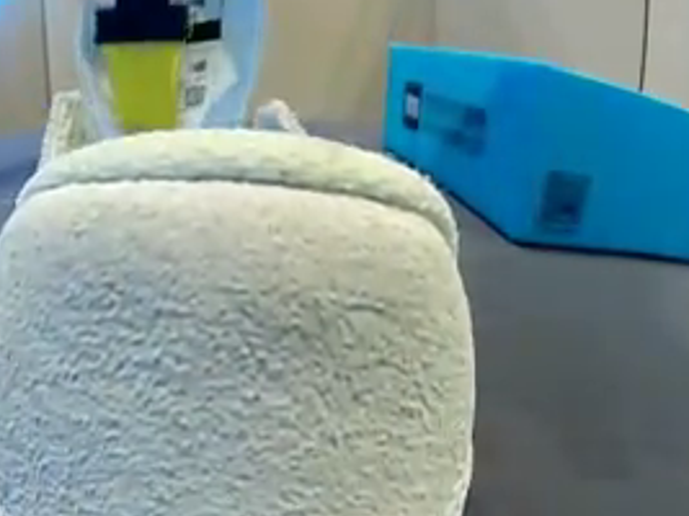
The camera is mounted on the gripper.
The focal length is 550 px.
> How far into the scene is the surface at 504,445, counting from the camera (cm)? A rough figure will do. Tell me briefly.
The surface at 504,445 has a depth from the camera of 19 cm.
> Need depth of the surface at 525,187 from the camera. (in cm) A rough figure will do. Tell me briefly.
The z-distance from the camera to the surface at 525,187 is 41 cm.
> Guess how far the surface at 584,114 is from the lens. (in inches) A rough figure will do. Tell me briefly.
Measured from the camera, the surface at 584,114 is 15 in away.
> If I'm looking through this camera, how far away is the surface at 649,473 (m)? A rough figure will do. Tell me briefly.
The surface at 649,473 sits 0.19 m from the camera.
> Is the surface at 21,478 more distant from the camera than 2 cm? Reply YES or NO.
YES.
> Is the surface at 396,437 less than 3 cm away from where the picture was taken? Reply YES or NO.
NO.
